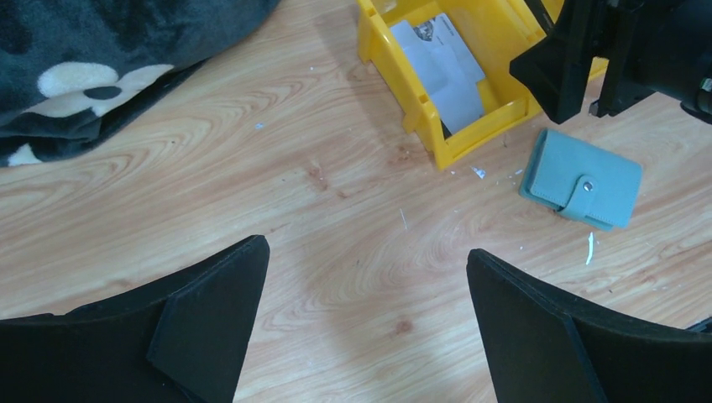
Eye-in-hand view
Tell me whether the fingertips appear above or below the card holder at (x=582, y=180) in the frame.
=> below
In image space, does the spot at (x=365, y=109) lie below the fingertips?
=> no
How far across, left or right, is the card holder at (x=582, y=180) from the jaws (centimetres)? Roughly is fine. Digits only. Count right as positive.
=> 21
